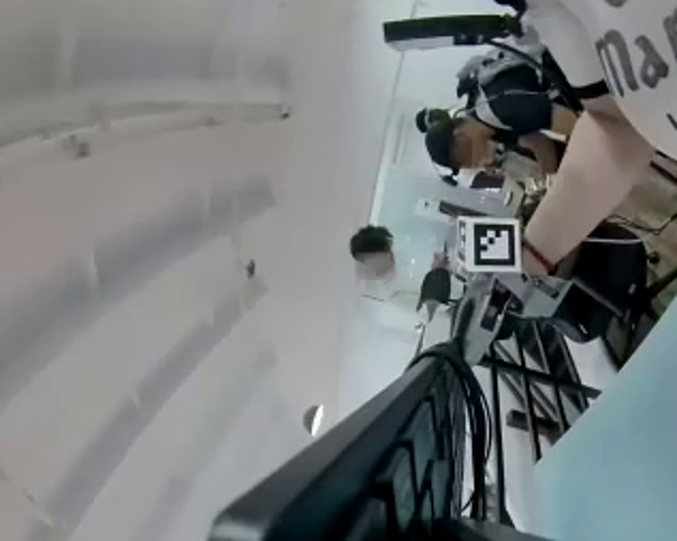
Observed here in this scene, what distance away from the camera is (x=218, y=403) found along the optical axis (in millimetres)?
4775

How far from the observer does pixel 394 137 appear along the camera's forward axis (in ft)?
16.115

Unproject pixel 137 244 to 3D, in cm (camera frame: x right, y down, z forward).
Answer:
(-188.4, -31.9, 300.5)

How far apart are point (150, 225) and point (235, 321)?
2.304 meters

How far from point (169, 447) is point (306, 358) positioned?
10.944 feet

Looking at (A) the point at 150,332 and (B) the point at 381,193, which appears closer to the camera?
(A) the point at 150,332

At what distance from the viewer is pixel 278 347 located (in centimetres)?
649.5

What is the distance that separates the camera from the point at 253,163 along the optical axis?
4523mm

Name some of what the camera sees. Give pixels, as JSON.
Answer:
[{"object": "keyboard", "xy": [357, 514]}]

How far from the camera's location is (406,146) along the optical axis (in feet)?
16.248

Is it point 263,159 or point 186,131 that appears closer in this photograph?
point 186,131

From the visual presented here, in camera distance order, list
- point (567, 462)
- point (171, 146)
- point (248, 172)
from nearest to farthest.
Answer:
1. point (567, 462)
2. point (171, 146)
3. point (248, 172)

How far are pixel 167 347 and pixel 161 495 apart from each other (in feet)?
6.563

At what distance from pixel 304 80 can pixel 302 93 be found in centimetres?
18.4

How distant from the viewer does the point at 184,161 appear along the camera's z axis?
335.5cm

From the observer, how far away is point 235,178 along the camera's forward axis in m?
4.281

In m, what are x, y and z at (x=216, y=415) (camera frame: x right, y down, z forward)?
(-2.015, 2.182, 4.740)

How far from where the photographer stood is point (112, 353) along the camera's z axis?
284.6cm
